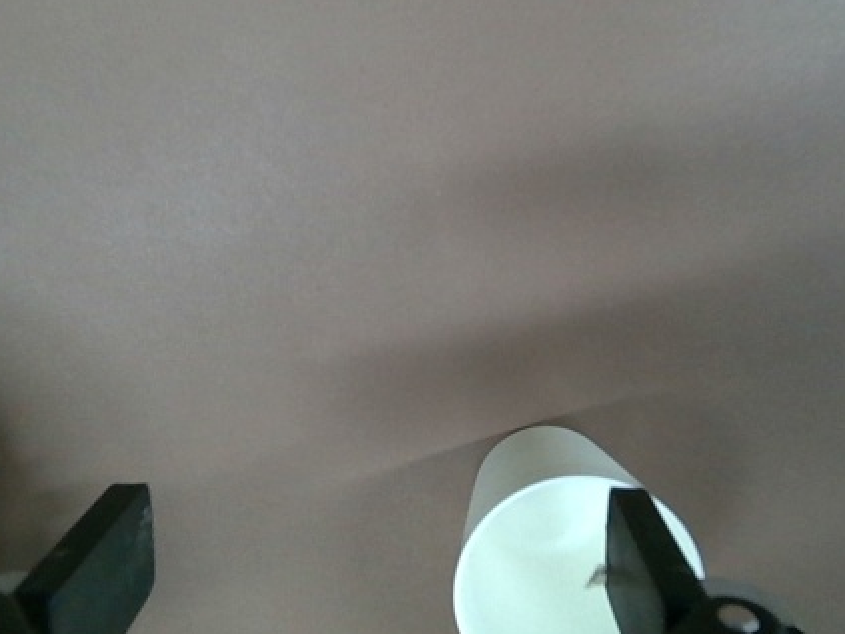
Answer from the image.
Question for the scene: gripper goes 200 mm ahead in its facing direction — is the white cup still beyond it? No
Sideways adjustment for the white cup? Tell me briefly. Estimate: 51 mm right.
